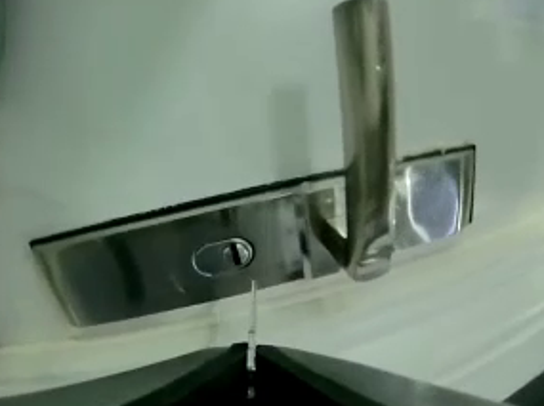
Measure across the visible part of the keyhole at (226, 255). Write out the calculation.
Real size ≈ 4.0 cm
Endpoints: (194, 265), (252, 248)
Apparent size = √((252 − 194)² + (265 − 248)²) = 60 px
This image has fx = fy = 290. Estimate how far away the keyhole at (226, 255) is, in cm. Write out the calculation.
Distance = focal length × real size ÷ apparent size = 290 × 4.0 ÷ 60 = 19.3 cm
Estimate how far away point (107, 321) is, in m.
0.19
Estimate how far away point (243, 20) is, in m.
0.15
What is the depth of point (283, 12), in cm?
14.9
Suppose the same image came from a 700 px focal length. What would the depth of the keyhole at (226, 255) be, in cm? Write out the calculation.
Distance = focal length × real size ÷ apparent size = 700 × 4.0 ÷ 60 = 46.7 cm
